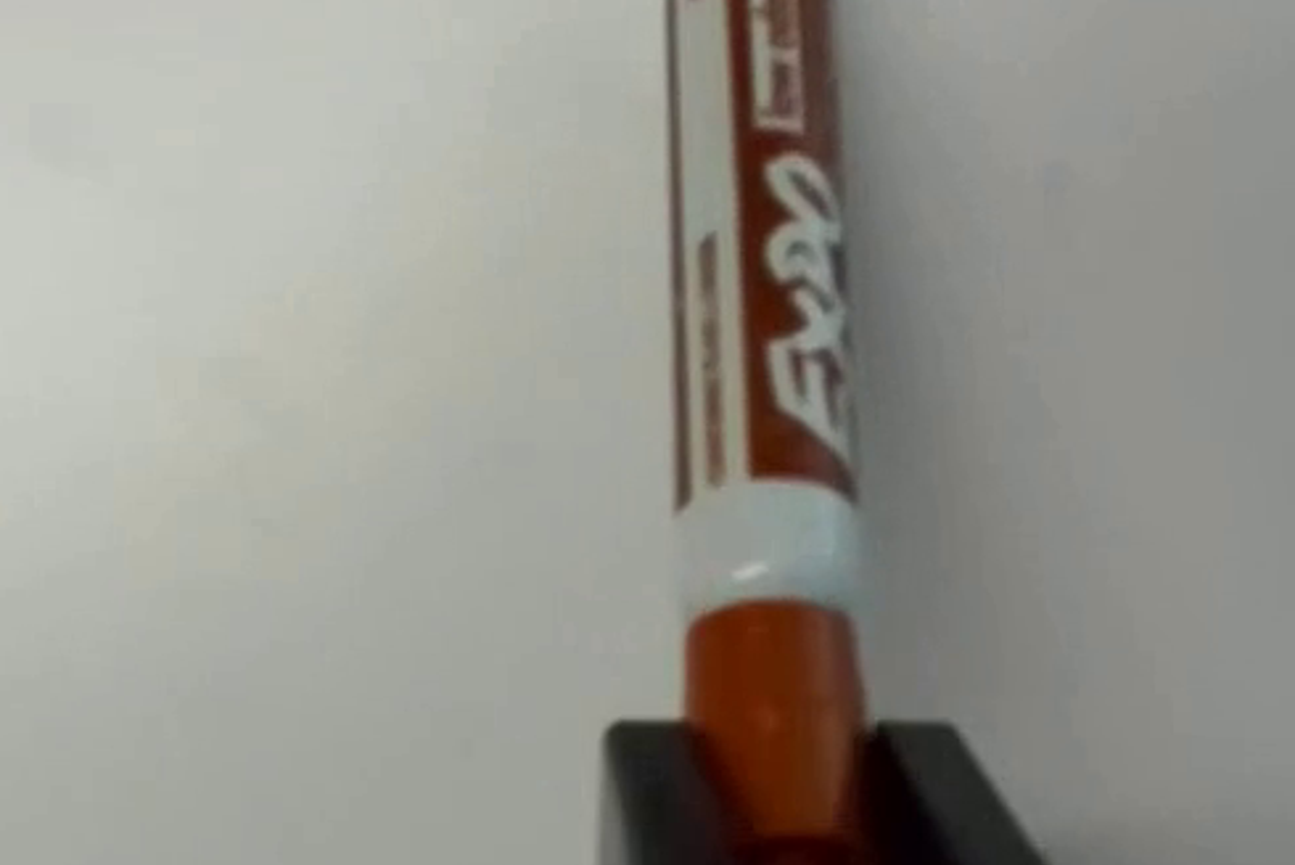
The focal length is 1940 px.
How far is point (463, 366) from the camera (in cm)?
22.3
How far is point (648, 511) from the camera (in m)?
0.22
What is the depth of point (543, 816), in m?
0.22
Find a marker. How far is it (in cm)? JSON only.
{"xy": [757, 371], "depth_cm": 18.7}
